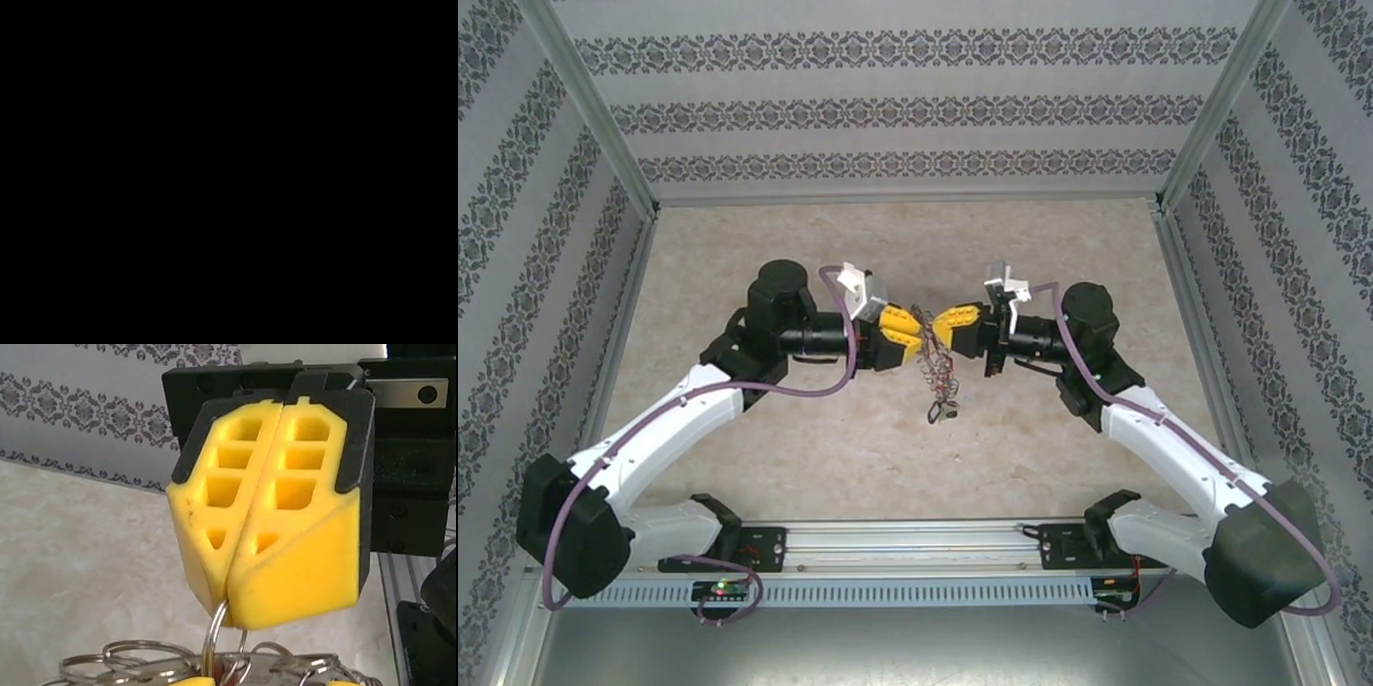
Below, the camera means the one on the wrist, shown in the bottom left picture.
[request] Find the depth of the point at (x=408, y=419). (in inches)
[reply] 5.9 in
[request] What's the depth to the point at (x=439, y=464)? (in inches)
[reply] 5.8 in
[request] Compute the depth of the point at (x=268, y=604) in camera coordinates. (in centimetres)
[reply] 10.2 cm
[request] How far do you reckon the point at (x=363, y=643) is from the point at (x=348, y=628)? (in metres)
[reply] 0.025 m
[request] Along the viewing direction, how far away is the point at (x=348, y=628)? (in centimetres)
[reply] 51.8 cm
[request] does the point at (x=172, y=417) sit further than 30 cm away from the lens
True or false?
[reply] false
